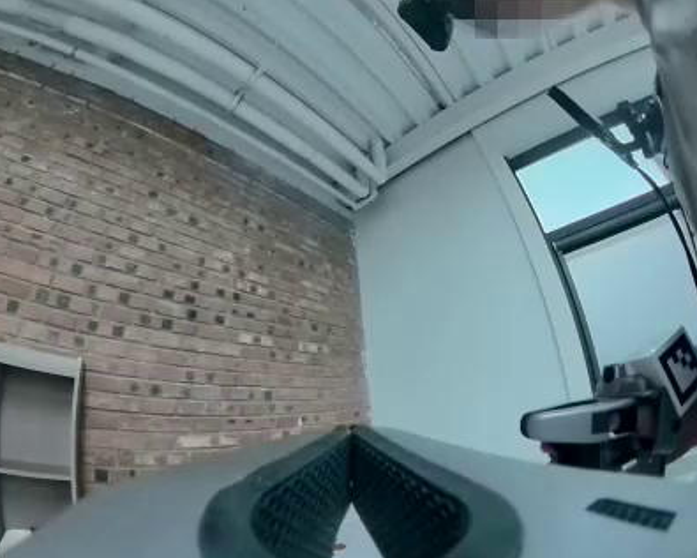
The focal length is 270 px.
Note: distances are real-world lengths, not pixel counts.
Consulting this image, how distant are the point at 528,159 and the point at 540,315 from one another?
116.9 centimetres

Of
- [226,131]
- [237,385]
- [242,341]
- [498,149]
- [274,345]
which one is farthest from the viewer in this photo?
[498,149]

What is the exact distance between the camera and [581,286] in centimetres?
123.7

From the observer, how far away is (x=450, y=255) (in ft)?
4.898

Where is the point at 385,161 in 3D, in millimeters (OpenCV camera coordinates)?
(259, -826, 1794)

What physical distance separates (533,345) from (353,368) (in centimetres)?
97.4

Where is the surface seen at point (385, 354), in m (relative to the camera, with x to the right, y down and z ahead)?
(0.228, 0.460, 1.588)

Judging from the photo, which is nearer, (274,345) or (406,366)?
(274,345)

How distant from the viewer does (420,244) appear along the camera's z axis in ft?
5.444

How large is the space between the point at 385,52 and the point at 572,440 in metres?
1.851

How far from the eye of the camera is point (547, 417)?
0.188 metres

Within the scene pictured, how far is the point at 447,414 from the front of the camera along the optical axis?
1.222m

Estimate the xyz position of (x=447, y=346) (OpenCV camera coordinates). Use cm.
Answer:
(52.6, 35.8, 134.3)

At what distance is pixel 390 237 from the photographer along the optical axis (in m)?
1.841

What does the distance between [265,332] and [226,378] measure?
28.2 cm

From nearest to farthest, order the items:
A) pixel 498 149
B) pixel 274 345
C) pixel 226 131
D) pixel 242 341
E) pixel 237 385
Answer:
pixel 237 385 < pixel 242 341 < pixel 274 345 < pixel 226 131 < pixel 498 149

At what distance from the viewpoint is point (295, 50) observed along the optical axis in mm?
1256

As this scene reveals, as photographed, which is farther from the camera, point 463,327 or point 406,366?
point 406,366

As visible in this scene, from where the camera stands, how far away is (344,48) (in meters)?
1.276

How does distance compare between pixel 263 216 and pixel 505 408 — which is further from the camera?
pixel 263 216

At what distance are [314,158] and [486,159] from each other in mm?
1050

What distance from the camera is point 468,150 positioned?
5.278 ft

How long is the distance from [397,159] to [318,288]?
1087 mm
